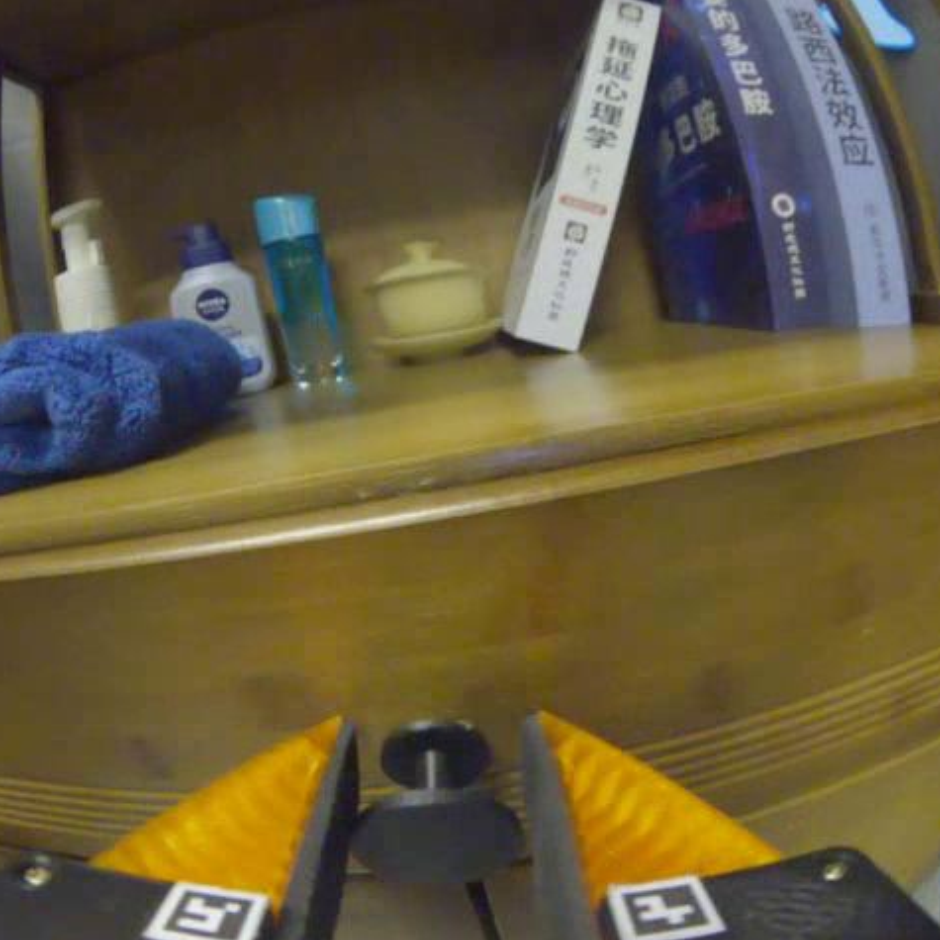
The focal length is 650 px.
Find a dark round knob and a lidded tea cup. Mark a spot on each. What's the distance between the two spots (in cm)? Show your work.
Dark round knob: pixel (434, 756), depth: about 14.0 cm
Lidded tea cup: pixel (432, 297), depth: about 36.3 cm
Offset in the image plane: about 19.6 cm
Depth offset = 36.3 - 14.0 = 22.3 cm
Distance = sqrt(offset in the image plane^2 + depth offset^2) = sqrt(19.6^2 + 22.3^2) = 29.7 cm
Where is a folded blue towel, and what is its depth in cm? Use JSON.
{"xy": [26, 410], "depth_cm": 19.1}
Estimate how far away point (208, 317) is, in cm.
40.1
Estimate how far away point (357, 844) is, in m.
0.112
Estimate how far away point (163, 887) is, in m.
0.064
